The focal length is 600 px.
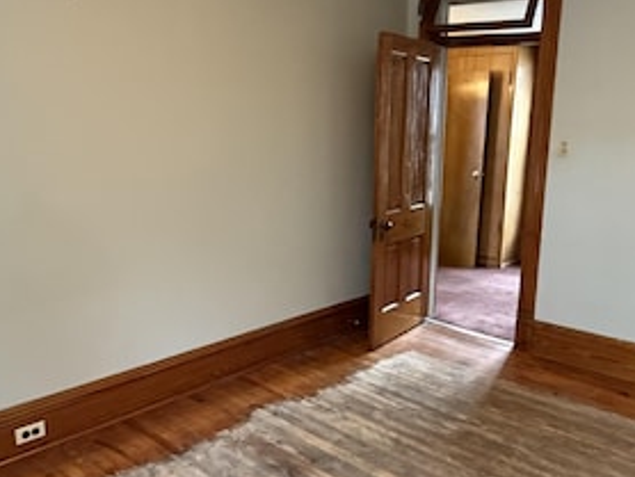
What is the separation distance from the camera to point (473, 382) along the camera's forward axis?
3357 millimetres

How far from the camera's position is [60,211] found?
8.69ft

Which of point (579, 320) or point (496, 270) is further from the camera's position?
point (496, 270)

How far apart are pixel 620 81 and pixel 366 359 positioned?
2.22 m

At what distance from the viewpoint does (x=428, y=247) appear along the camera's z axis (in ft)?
14.3

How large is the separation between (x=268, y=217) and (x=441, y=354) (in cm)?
143

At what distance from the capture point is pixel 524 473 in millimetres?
2440

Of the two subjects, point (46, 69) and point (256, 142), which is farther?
point (256, 142)

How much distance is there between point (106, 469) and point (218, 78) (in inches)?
75.2

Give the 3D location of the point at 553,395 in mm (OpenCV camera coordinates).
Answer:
(1337, 884, 3168)

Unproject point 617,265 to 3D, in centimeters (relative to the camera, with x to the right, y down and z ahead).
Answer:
(180, 17, 336)

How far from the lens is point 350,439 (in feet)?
9.00

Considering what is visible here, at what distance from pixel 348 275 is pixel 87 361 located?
6.02ft

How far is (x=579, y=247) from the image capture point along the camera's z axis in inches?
138

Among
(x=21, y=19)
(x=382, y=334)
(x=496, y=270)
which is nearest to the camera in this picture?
(x=21, y=19)

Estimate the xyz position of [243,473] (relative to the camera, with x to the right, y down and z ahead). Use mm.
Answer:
(-291, 988, 2489)

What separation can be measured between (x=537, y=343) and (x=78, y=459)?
8.85 feet

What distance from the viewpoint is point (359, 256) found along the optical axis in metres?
4.17

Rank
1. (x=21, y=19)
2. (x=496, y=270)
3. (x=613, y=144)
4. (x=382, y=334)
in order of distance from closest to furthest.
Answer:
(x=21, y=19)
(x=613, y=144)
(x=382, y=334)
(x=496, y=270)

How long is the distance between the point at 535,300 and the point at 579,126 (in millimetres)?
1113

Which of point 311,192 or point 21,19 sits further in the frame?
point 311,192

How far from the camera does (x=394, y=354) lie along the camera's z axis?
3793mm

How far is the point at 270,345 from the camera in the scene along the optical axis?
3.63 metres
